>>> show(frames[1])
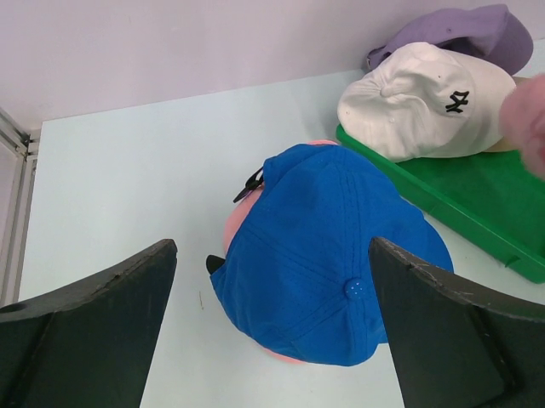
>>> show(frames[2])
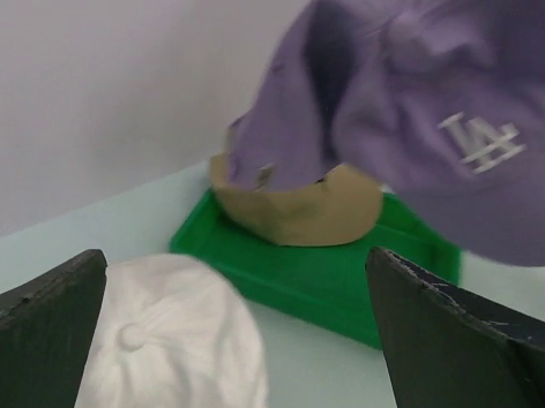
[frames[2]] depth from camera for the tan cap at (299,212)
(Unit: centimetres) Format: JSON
{"estimate_cm": 69.6}

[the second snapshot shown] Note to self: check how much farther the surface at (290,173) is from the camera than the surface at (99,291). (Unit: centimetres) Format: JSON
{"estimate_cm": 15.0}

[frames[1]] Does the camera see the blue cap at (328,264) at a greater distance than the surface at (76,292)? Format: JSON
{"estimate": true}

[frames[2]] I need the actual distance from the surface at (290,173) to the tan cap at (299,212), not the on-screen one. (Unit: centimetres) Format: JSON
{"estimate_cm": 40.6}

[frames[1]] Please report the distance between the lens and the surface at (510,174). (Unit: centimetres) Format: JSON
{"estimate_cm": 54.7}

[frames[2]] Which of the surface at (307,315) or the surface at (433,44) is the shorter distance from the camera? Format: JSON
{"estimate": "surface at (433,44)"}

